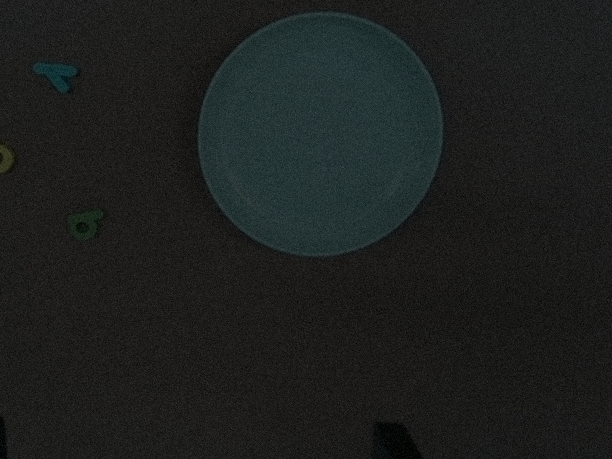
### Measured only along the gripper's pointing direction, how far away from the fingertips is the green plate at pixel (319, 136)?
0.372 meters

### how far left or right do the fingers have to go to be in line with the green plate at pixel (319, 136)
0.085 meters right

